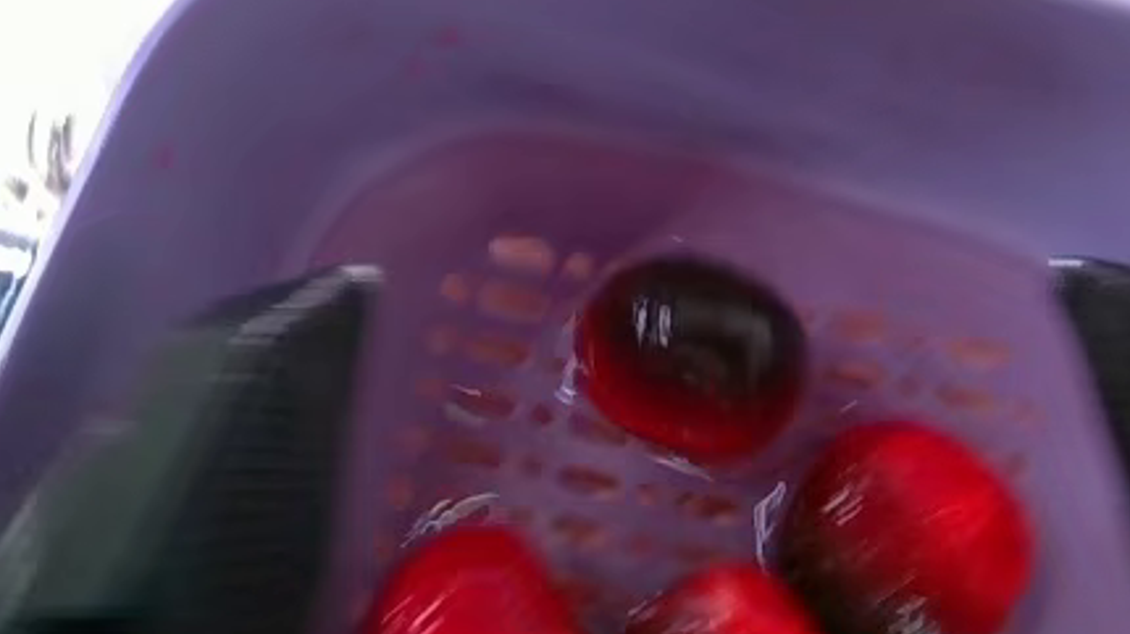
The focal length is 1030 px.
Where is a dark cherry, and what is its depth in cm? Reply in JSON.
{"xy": [692, 353], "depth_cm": 13.6}
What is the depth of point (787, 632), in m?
0.125
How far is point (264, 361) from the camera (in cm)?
7.6
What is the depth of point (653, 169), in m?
0.154
